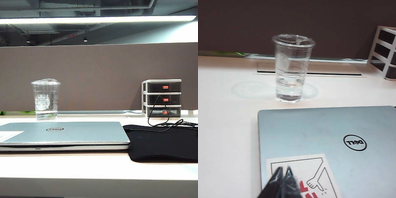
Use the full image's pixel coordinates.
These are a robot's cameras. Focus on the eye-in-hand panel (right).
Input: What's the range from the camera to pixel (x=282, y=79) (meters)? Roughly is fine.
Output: Maybe 0.43 meters.
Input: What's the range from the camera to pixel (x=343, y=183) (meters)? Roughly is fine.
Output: Maybe 0.25 meters.
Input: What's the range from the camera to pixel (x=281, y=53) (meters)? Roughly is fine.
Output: Maybe 0.39 meters.
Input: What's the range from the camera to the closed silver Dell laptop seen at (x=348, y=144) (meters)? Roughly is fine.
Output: Maybe 0.32 meters.
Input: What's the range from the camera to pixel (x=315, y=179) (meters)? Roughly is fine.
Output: Maybe 0.25 meters.
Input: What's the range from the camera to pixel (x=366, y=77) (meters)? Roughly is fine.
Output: Maybe 0.66 meters.
